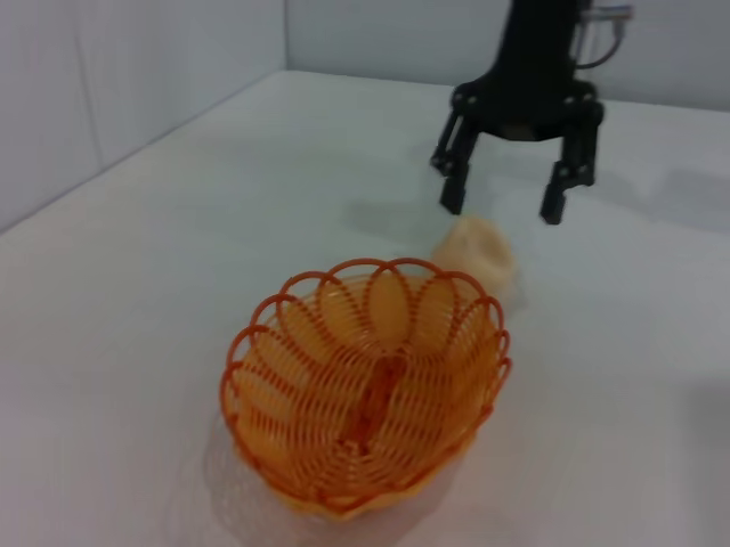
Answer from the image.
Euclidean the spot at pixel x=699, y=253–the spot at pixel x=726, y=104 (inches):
17
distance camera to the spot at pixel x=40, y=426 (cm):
39
